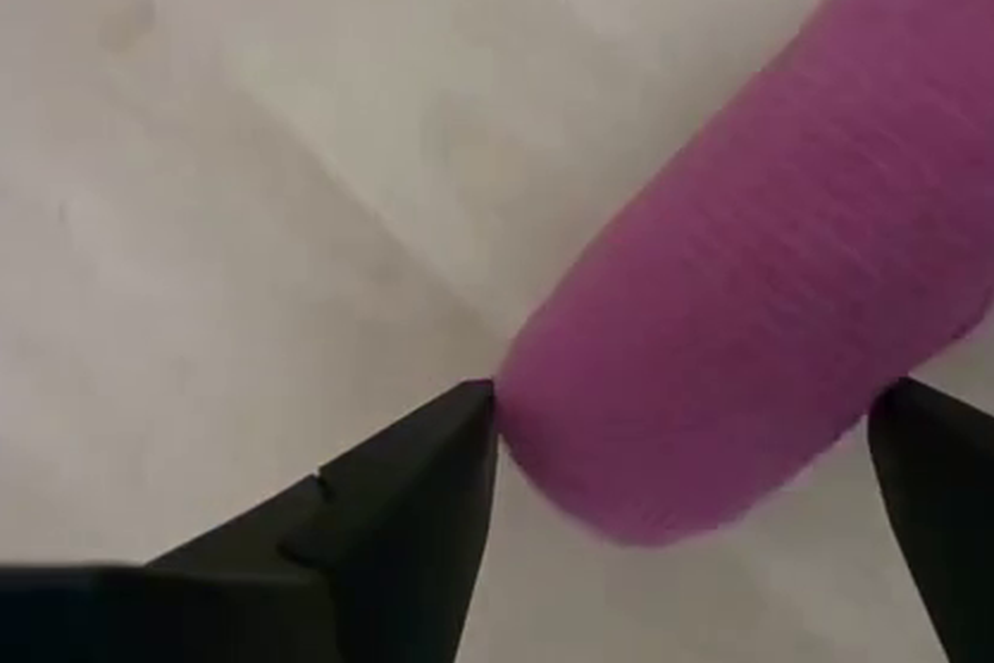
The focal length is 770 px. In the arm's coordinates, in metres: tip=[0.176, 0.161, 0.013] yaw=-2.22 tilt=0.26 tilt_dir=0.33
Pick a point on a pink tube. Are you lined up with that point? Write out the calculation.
Pink tube: pixel (842, 201)
Going straight down, the gripper lands at: (681, 408)
Offset right in the picture ≈ 0.019 m
Offset up in the picture ≈ 0.031 m
Picture right, in the arm's axes = (cos(yaw), sin(yaw)) = (cos(-2.22), sin(-2.22)) = (-0.605, -0.797)
Picture up, in the arm's axes = (-sin(yaw), cos(yaw)) = (0.797, -0.605)
Move = offset right × picture right + offset up × picture up = 0.019 × (-0.605, -0.797) + 0.031 × (0.797, -0.605) = (0.013, -0.034) m
New position = tip + move = (0.176, 0.161) + (0.013, -0.034) = (0.189, 0.127) m
Length of the move = √(0.013² + (-0.034)²) = 0.036 m
Lined up (within 0.02 m)? 0.036 ≥ 0.02, so no
